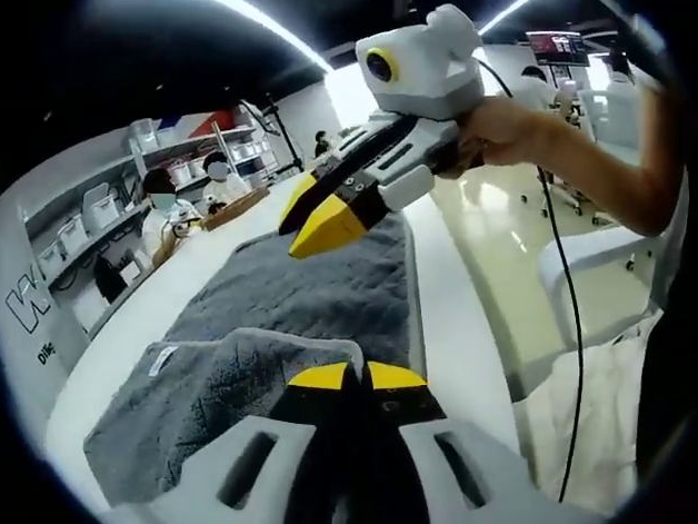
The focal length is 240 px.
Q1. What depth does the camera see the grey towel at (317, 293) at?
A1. The estimated depth of the grey towel at (317, 293) from the camera is 21.4cm.

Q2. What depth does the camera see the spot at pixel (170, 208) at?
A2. The estimated depth of the spot at pixel (170, 208) from the camera is 138.7cm.

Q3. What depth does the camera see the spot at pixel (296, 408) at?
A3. The estimated depth of the spot at pixel (296, 408) from the camera is 6.8cm.

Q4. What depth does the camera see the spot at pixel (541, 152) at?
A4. The estimated depth of the spot at pixel (541, 152) from the camera is 12.4cm.

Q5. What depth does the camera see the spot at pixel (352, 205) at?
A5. The estimated depth of the spot at pixel (352, 205) from the camera is 13.7cm.

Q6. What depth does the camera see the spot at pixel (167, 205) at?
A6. The estimated depth of the spot at pixel (167, 205) from the camera is 135.9cm.

